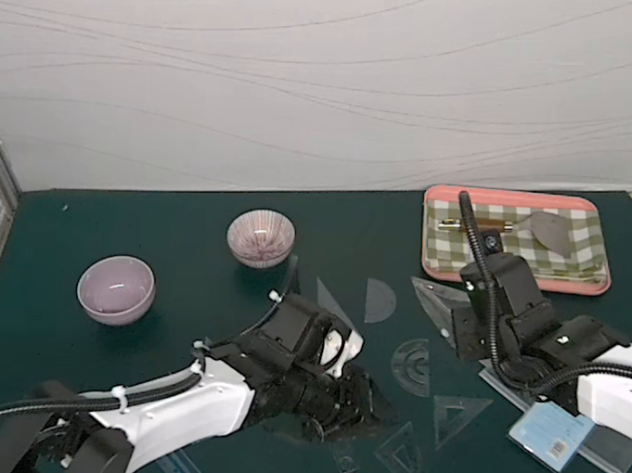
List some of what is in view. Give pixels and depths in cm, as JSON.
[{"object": "purple striped bowl", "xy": [261, 238], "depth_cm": 115.5}, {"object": "plain lilac bowl", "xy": [114, 289], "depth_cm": 107.3}]
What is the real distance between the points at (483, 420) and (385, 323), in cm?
21.0
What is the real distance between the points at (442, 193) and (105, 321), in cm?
63.2
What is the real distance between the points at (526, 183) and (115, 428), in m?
0.957
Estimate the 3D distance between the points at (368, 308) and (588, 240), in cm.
40.2
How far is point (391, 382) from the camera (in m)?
1.012
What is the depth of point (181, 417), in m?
0.563
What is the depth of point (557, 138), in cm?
119.8
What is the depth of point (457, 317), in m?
0.776
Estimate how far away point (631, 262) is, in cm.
114.0
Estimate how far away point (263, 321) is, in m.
0.740
